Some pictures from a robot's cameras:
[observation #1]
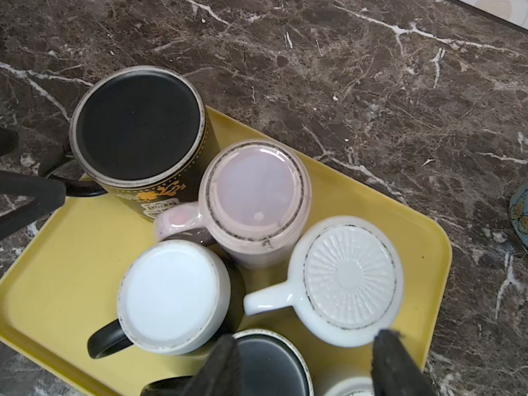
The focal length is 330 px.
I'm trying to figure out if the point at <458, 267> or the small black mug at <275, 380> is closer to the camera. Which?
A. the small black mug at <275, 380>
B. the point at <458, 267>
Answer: A. the small black mug at <275, 380>
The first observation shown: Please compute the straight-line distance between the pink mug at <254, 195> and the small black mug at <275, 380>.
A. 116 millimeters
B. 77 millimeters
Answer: A. 116 millimeters
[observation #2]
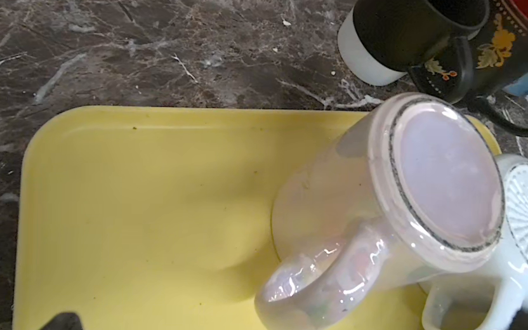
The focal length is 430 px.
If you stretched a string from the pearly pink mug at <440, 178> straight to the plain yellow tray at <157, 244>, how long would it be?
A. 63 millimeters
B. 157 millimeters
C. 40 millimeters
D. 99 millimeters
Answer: B. 157 millimeters
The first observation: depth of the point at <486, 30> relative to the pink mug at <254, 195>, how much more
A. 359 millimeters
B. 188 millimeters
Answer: B. 188 millimeters
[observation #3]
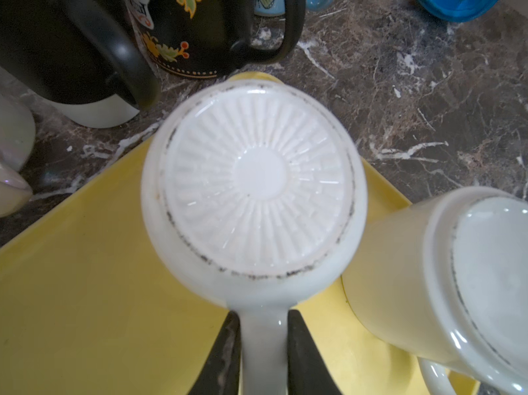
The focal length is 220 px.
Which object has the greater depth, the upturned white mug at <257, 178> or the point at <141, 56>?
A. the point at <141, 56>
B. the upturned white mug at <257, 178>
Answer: A. the point at <141, 56>
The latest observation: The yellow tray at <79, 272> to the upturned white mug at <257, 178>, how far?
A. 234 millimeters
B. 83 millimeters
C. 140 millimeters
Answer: C. 140 millimeters
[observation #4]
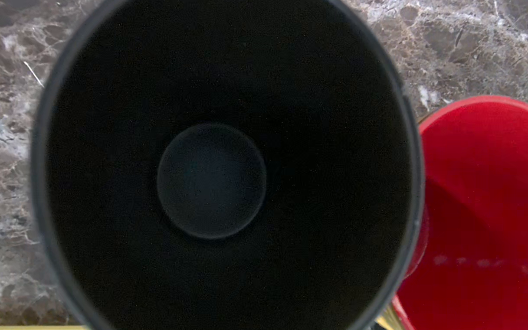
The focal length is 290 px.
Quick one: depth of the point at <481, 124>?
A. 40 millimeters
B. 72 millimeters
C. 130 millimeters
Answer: C. 130 millimeters
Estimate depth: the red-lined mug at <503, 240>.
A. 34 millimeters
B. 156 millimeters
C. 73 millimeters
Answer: B. 156 millimeters
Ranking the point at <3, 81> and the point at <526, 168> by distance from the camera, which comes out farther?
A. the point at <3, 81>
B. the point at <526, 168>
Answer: A. the point at <3, 81>
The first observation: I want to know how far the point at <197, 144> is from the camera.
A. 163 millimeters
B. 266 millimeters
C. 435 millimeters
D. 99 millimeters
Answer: B. 266 millimeters
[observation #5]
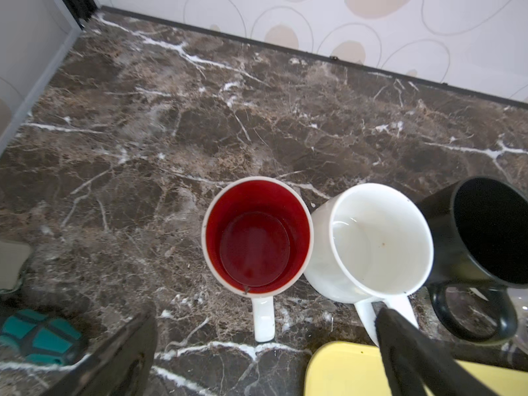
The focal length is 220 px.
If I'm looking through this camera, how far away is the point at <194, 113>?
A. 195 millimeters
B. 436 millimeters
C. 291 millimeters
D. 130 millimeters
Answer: C. 291 millimeters
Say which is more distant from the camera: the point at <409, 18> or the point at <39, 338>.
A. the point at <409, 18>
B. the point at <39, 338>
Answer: A. the point at <409, 18>
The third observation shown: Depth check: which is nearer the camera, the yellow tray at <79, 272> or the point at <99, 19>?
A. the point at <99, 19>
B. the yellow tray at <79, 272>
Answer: A. the point at <99, 19>
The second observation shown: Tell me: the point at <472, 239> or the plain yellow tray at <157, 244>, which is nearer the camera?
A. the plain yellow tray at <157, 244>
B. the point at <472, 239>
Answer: B. the point at <472, 239>
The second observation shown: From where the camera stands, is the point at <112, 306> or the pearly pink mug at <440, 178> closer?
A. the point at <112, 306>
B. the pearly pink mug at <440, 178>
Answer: B. the pearly pink mug at <440, 178>
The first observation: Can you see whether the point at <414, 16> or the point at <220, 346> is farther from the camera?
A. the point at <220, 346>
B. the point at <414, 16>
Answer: B. the point at <414, 16>
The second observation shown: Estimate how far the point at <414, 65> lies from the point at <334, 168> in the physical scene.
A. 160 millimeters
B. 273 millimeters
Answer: A. 160 millimeters
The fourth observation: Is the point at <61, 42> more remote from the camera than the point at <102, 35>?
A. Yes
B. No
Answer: A. Yes
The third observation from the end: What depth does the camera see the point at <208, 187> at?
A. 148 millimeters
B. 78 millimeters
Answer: B. 78 millimeters
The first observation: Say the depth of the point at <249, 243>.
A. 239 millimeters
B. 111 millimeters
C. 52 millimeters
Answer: A. 239 millimeters
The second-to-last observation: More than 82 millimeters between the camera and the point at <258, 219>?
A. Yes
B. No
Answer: A. Yes
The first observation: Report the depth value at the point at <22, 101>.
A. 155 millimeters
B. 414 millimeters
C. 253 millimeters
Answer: B. 414 millimeters
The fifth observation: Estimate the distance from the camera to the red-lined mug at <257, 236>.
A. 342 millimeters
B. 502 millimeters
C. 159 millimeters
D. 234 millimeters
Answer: D. 234 millimeters
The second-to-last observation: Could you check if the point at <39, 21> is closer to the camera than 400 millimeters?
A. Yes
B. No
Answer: A. Yes
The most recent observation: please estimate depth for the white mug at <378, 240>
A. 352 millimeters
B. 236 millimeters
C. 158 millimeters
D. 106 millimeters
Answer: B. 236 millimeters
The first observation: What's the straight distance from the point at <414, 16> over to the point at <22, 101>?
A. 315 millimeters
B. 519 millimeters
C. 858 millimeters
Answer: B. 519 millimeters
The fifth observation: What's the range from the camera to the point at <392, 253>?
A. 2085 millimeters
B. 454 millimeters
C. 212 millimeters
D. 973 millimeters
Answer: C. 212 millimeters
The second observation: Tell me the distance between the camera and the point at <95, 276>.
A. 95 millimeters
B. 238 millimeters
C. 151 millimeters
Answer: B. 238 millimeters
